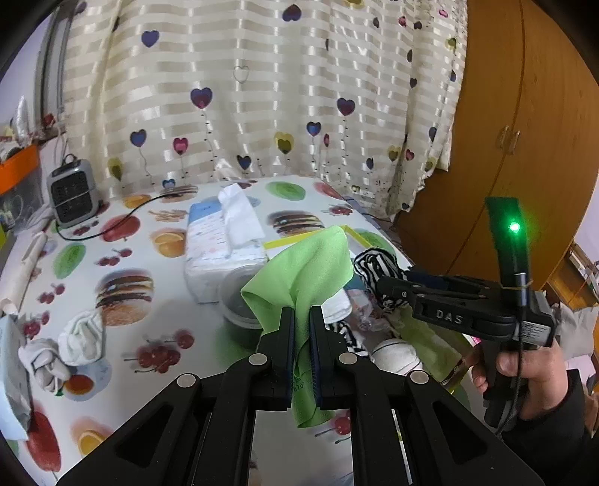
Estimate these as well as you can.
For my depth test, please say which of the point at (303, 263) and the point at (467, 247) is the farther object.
point at (467, 247)
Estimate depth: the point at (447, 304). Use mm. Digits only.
136
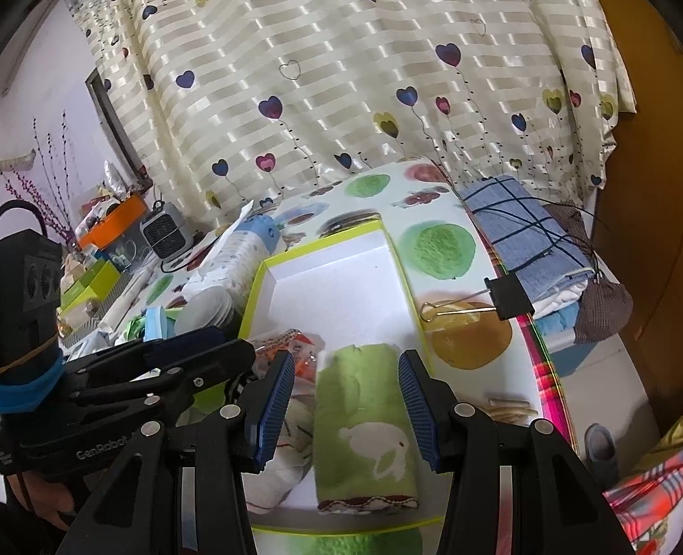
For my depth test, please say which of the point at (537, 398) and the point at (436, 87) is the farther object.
point at (436, 87)
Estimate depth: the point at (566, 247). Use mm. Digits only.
430
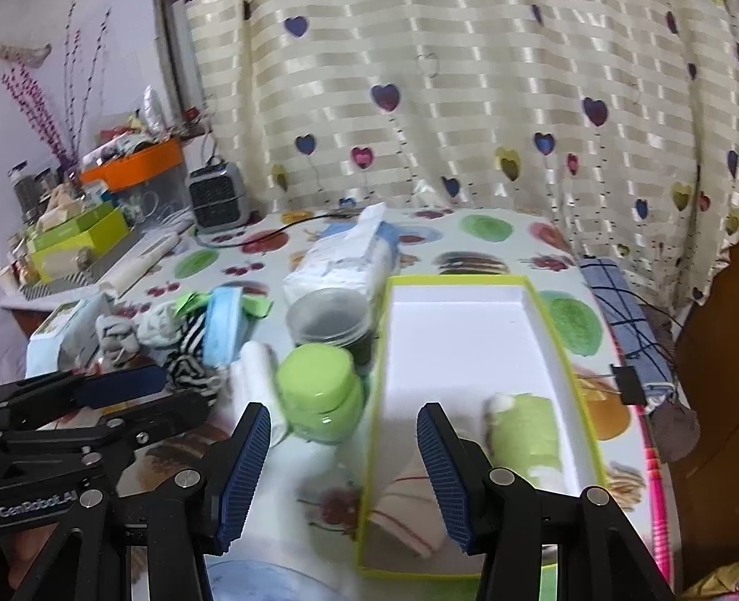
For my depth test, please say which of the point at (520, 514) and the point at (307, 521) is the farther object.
point at (307, 521)
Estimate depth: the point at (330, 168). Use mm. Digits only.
698
